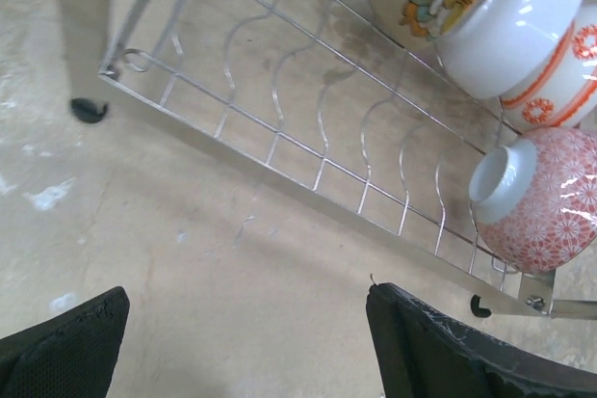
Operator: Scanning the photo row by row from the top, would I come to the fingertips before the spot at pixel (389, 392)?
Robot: yes
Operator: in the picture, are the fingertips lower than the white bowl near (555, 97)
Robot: yes
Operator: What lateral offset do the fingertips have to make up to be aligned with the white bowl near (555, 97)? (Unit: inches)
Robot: right: 8.8 inches
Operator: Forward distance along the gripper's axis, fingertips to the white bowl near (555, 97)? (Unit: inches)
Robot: ~8.0 inches
